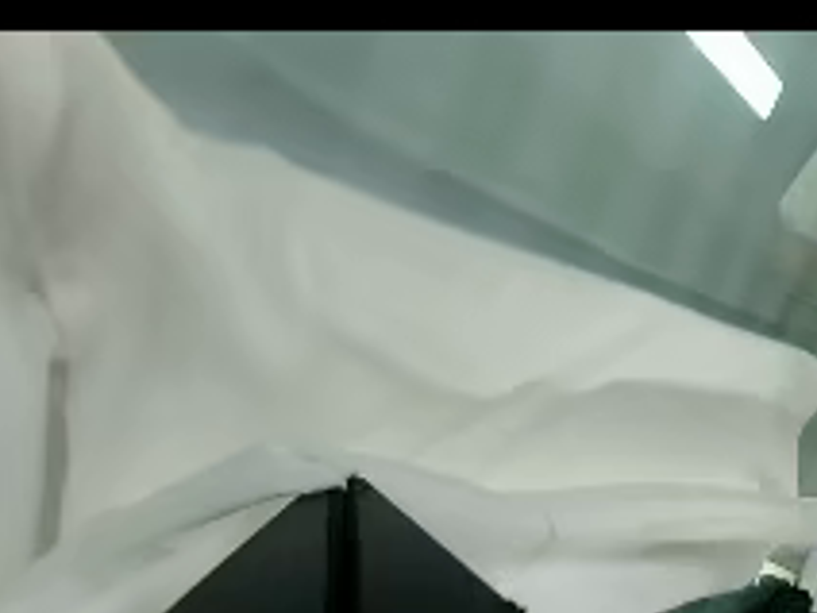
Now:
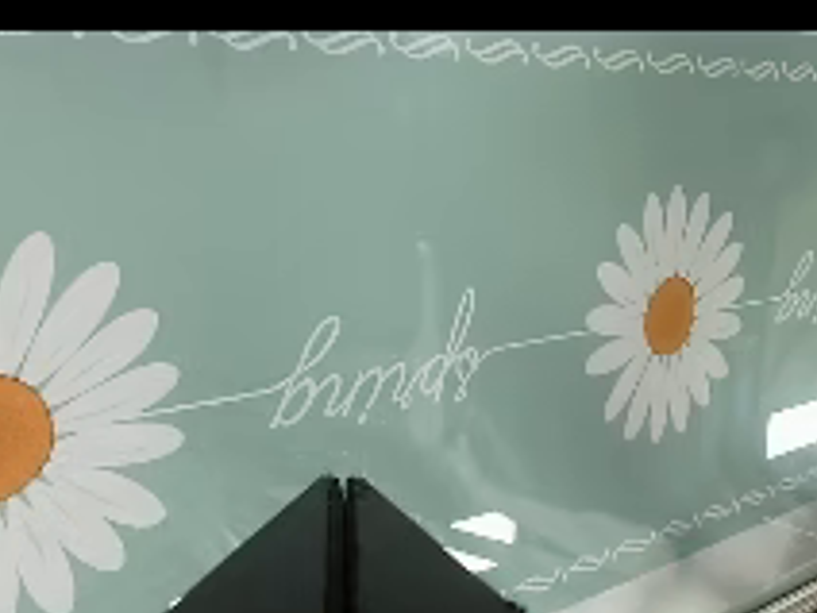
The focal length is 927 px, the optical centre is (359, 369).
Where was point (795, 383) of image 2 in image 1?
out of view
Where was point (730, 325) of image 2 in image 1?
out of view
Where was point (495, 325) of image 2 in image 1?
out of view
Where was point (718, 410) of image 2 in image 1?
out of view
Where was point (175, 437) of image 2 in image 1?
out of view
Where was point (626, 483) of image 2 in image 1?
out of view
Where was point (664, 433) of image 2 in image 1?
out of view
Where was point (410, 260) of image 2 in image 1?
out of view
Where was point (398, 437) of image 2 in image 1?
out of view
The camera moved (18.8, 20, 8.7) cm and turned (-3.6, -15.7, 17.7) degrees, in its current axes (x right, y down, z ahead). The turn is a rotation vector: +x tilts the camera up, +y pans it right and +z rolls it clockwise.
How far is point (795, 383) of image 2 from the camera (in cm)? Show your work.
Match in image 1: out of view, so can't triangulate
Depth by eye ≈ 52.2 cm
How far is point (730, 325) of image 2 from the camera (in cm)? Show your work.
Match in image 1: out of view, so can't triangulate
Depth by eye ≈ 47.2 cm
